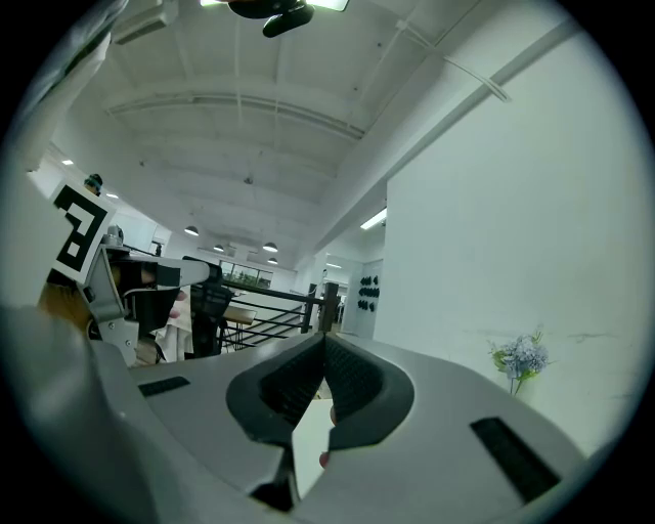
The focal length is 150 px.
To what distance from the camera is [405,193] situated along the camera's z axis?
92.9 cm

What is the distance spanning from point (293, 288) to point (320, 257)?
1.913 m

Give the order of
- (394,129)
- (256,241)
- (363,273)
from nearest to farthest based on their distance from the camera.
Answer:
(394,129), (363,273), (256,241)

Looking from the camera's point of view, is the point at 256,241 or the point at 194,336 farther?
the point at 256,241

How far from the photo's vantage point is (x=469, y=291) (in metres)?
0.444

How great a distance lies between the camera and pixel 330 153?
93.53 inches

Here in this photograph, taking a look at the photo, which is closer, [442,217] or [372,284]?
[442,217]

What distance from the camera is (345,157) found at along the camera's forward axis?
240.5cm

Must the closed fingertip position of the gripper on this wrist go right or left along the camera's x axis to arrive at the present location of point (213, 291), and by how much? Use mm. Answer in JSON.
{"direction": "left", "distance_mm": 760}

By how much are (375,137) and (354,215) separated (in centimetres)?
95.8

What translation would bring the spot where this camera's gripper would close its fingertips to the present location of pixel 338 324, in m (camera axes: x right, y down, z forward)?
(0.342, 2.119, 4.677)

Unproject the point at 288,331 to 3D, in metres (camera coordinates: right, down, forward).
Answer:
(-0.782, 1.438, 2.832)

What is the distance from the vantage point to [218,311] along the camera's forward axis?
92.9 centimetres

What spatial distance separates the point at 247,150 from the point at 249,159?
217mm

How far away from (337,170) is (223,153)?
2.392 m

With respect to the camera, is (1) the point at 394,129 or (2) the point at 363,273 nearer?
(1) the point at 394,129

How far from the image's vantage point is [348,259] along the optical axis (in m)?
4.397

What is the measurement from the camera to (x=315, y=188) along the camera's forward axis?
133.39 inches

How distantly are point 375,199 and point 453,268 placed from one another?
113.5 cm

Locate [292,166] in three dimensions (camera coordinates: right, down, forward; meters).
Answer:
(-0.708, -1.823, 2.776)

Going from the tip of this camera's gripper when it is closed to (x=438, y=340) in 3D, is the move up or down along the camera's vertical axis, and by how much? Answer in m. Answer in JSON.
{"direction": "down", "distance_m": 0.280}

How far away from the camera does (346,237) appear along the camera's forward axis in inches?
172.23

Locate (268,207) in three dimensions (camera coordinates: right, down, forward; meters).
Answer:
(-1.769, -1.520, 4.343)

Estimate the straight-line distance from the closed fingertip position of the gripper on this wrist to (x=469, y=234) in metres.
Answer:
0.696

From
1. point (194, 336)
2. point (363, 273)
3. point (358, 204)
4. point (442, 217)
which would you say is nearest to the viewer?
point (442, 217)

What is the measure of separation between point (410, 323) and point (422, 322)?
7.0 centimetres

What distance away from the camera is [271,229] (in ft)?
17.690
